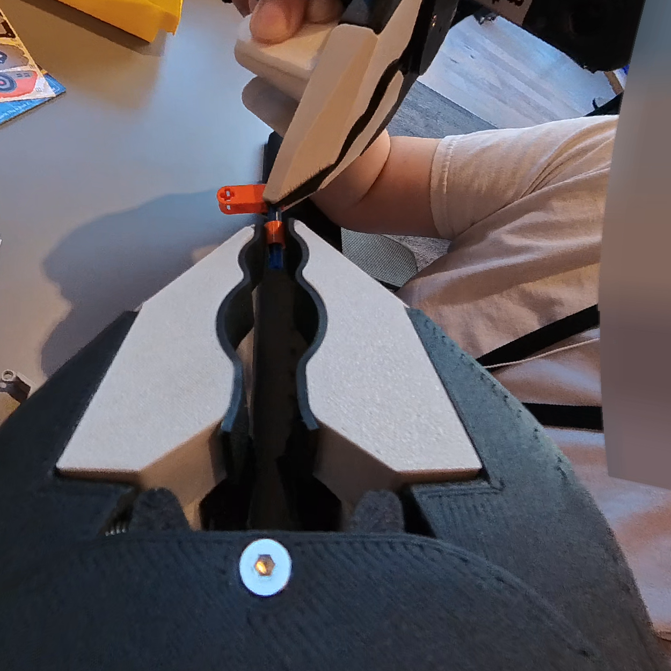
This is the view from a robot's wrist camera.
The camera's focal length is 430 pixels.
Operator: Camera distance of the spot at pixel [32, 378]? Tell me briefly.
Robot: The depth is 28.3 cm.
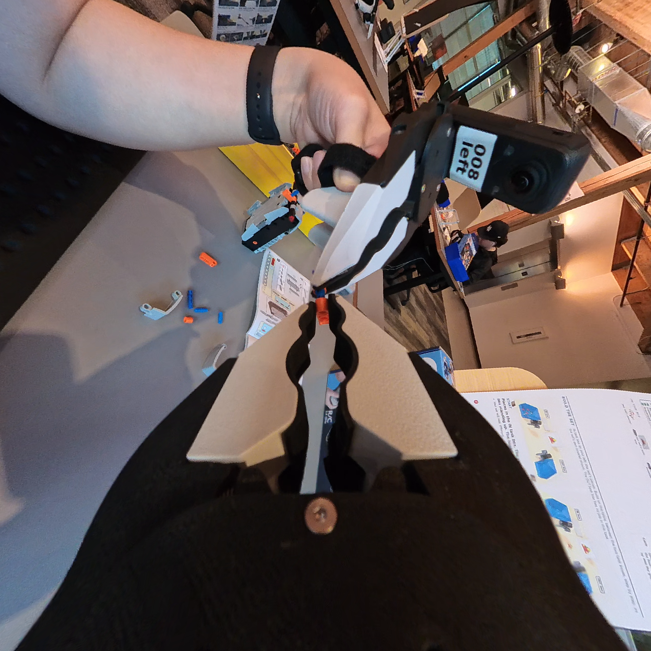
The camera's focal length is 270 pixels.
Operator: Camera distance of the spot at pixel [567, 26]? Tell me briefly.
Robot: The depth is 206.4 cm.
